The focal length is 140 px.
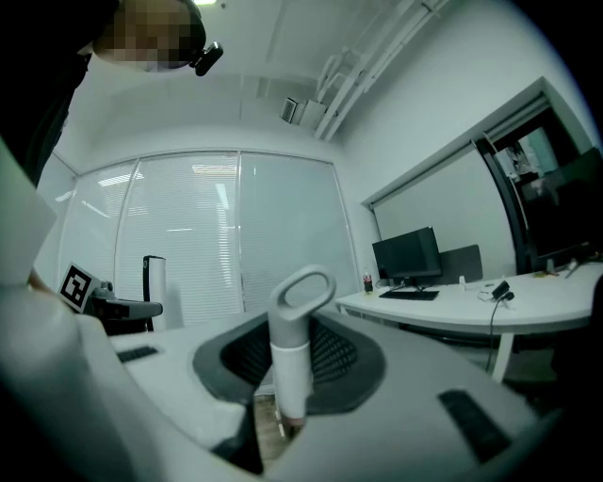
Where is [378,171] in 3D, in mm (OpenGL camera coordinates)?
(909, 762, -1354)

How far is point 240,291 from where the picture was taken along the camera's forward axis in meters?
1.037

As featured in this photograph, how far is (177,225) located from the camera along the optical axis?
3.223 feet

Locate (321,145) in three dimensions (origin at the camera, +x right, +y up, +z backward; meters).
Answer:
(0.355, 1.320, -1.736)

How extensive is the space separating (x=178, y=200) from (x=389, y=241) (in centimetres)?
192.2

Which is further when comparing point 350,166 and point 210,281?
point 350,166

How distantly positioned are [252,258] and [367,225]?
1374mm

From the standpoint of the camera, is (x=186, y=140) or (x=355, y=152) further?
(x=355, y=152)

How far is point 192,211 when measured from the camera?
3.442ft

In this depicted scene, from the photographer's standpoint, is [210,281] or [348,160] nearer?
[210,281]

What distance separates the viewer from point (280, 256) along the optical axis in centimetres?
122.0

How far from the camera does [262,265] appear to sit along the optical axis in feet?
3.775

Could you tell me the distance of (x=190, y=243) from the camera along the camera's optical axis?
0.994m

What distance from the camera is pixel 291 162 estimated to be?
4.948ft

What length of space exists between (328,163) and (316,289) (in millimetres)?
1544

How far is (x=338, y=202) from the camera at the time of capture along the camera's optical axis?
158.3 centimetres

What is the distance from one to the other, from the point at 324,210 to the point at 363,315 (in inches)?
47.01
